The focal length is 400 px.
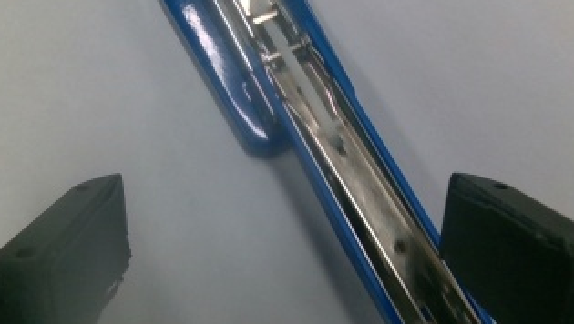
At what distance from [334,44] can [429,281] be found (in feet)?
0.350

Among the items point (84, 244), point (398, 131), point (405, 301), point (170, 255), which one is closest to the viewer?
point (84, 244)

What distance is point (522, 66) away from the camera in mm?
178

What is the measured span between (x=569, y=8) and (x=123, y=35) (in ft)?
0.647

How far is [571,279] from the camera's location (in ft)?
0.219

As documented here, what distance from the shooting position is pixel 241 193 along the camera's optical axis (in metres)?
0.154

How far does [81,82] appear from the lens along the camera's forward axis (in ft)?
0.538

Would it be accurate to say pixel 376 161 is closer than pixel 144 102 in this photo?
Yes

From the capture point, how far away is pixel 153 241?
0.146 meters

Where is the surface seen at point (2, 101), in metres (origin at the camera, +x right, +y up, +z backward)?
(-0.123, 0.027, -0.160)

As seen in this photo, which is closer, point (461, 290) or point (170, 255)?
point (461, 290)

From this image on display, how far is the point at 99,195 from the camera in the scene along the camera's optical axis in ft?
0.265

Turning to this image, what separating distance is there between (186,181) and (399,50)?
0.350ft

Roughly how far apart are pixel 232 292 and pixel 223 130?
0.064m

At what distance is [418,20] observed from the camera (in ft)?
0.596

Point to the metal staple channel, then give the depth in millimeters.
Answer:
(345, 161), 125 millimeters

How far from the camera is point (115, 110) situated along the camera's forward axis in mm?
161

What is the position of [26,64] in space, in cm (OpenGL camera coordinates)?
(-11.6, 4.3, -16.5)
